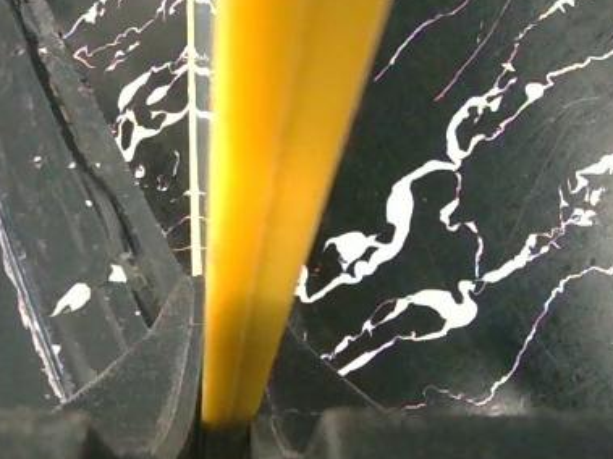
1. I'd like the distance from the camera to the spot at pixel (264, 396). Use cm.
8.4 cm.
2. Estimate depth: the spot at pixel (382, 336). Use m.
0.297 m.
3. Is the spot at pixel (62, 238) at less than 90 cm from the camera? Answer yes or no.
Yes.
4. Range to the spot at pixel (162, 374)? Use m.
0.090 m.
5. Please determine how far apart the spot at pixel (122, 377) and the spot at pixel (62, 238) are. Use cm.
31.8 cm.
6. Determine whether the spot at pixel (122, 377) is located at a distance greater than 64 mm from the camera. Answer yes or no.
Yes.
